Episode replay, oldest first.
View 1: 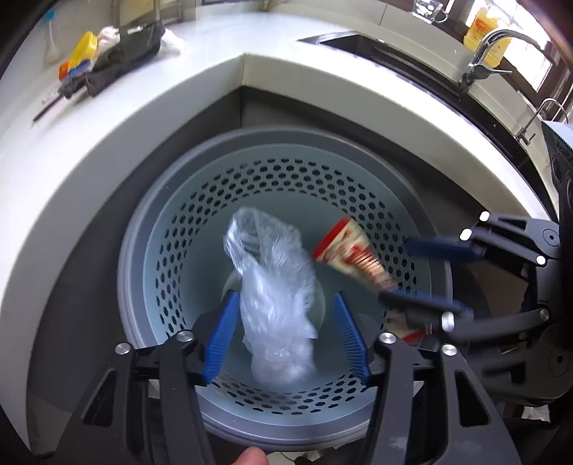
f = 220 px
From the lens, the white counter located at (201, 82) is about 123 millimetres away.
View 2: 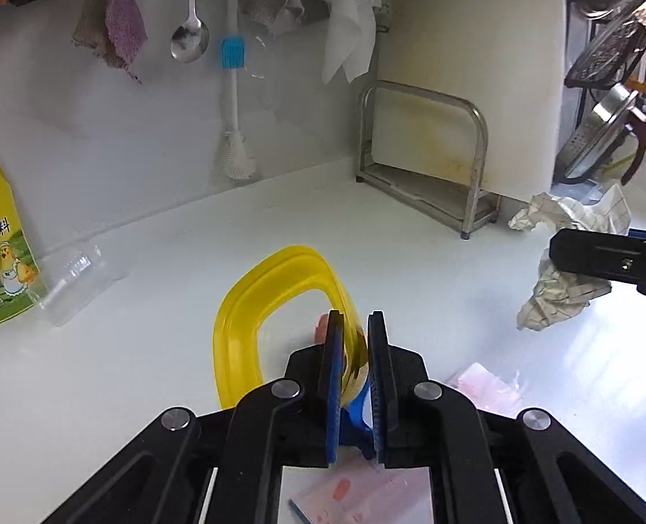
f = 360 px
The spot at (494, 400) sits 234 millimetres from the camera.
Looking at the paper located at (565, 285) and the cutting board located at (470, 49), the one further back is the cutting board.
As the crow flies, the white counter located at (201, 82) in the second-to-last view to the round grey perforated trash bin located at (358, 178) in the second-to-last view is 174 millimetres.
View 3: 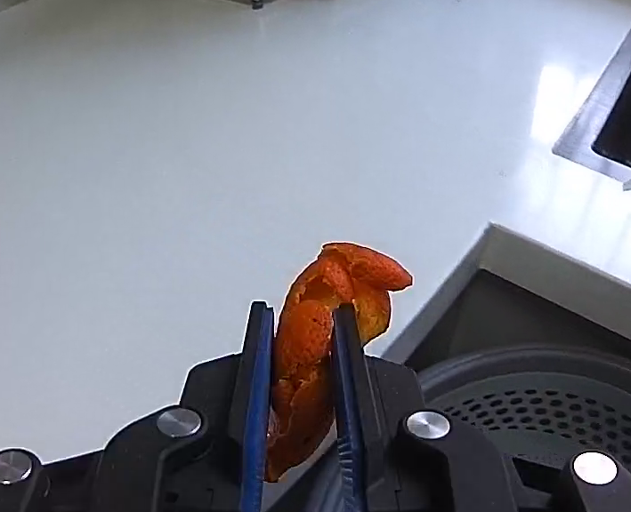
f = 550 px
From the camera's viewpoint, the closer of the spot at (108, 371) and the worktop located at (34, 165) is the spot at (108, 371).
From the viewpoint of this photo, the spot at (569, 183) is 324 millimetres away.
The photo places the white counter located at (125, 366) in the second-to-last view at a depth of 267 millimetres.
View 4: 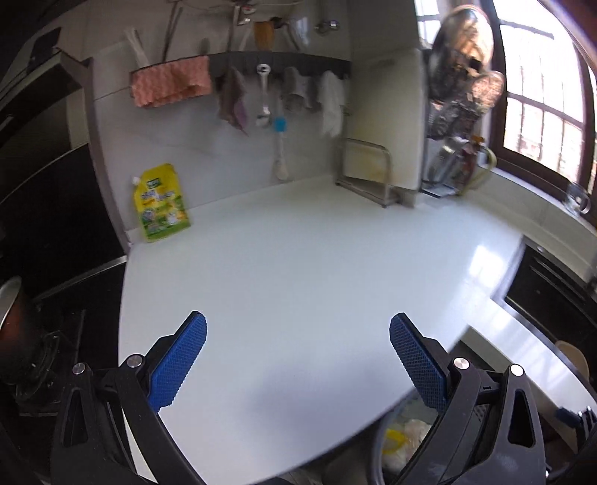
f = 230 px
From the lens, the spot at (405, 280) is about 356 millimetres away.
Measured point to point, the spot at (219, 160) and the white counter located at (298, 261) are 348 millimetres apart.
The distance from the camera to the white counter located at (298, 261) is 412 millimetres.
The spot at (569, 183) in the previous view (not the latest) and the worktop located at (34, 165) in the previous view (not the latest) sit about 368 millimetres from each other.
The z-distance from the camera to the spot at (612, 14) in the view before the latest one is 564 millimetres.
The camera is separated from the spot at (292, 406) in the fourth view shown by 202 millimetres.
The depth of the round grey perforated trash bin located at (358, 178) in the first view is 215 millimetres.
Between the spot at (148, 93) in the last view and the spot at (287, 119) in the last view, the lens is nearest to the spot at (148, 93) in the last view.
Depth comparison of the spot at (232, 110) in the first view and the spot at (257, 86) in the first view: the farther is the spot at (232, 110) in the first view.
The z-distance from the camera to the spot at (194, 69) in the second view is 342 millimetres.
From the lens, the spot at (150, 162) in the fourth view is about 441 millimetres away.
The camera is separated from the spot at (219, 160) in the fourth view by 536 millimetres.
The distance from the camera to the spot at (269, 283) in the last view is 366 millimetres.
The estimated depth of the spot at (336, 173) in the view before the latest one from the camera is 337 millimetres.
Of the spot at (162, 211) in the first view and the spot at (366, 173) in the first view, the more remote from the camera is the spot at (366, 173) in the first view.
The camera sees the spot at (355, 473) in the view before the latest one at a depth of 78 millimetres.
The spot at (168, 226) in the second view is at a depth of 414 millimetres.
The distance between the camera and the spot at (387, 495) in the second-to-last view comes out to 73 millimetres.
